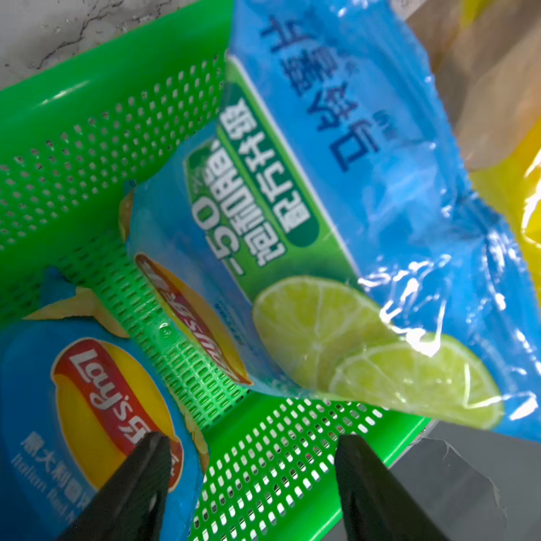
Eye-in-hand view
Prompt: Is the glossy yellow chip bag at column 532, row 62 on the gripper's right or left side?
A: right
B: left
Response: A

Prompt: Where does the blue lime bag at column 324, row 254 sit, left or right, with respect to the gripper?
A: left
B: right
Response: B

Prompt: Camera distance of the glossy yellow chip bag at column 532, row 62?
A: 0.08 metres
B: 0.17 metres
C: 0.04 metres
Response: A

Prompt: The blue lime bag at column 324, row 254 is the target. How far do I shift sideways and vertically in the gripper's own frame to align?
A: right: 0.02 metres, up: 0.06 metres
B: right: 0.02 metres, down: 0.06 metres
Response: A

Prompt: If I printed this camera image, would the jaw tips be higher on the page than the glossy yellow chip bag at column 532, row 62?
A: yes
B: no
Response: B

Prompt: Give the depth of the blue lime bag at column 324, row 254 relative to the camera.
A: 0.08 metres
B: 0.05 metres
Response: A

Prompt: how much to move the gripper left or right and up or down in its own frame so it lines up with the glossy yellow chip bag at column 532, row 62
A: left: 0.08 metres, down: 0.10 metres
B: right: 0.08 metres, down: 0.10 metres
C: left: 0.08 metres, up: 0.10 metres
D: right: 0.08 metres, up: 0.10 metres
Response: D

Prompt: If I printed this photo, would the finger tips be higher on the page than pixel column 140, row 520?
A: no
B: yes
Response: B

